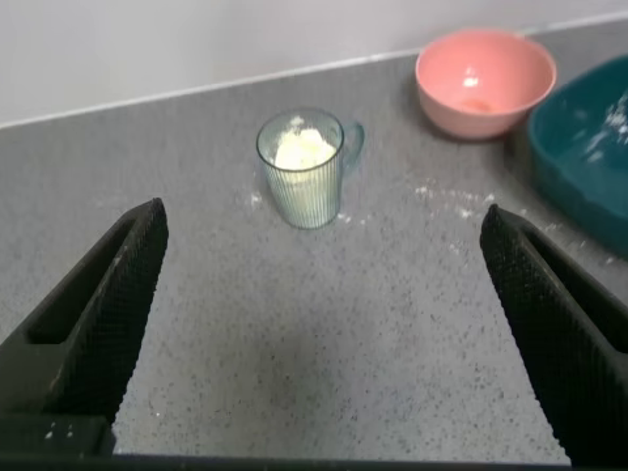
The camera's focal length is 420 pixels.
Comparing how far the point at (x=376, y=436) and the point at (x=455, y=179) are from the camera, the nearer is the point at (x=376, y=436).
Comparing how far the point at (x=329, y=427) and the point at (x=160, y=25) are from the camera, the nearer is the point at (x=329, y=427).
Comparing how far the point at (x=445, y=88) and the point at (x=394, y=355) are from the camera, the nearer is the point at (x=394, y=355).
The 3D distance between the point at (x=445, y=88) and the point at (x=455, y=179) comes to 12 centimeters.
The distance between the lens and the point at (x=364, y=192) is 50 centimeters.
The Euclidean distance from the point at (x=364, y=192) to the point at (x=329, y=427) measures 26 centimeters.
